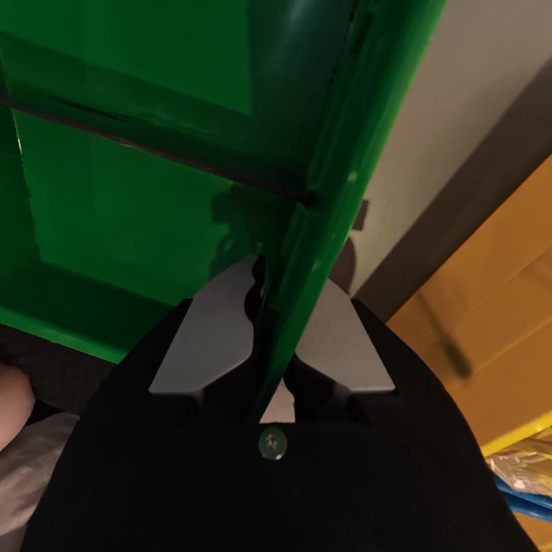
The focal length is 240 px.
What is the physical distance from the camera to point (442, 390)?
0.210 ft

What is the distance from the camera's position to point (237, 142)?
0.138 meters

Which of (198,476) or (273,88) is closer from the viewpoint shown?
(198,476)

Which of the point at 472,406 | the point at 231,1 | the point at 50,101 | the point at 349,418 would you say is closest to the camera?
the point at 349,418

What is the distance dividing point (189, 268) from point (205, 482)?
0.493 ft

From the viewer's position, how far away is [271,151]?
0.137 meters

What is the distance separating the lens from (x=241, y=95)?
0.128 meters

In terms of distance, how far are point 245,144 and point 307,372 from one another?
0.414 ft

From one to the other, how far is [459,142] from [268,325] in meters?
0.134

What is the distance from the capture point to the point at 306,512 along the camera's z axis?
42 mm

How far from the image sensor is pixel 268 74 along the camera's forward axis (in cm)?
12.2

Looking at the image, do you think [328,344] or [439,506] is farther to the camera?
[328,344]

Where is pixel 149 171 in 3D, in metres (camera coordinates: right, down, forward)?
(-0.080, -0.066, 0.153)

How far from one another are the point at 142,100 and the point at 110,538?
0.583ft

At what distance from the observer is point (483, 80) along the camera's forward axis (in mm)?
112

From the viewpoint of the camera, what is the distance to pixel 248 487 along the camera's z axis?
0.146 ft

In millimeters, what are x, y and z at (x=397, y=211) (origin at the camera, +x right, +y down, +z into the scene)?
(72, -38, 144)

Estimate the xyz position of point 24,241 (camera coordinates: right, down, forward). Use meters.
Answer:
(-0.186, -0.026, 0.181)

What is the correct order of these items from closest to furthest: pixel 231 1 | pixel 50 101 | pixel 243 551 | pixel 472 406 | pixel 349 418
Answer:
1. pixel 243 551
2. pixel 349 418
3. pixel 472 406
4. pixel 231 1
5. pixel 50 101

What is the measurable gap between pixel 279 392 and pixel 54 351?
0.218 m

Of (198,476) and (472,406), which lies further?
(472,406)

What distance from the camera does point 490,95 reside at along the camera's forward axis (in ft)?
0.373
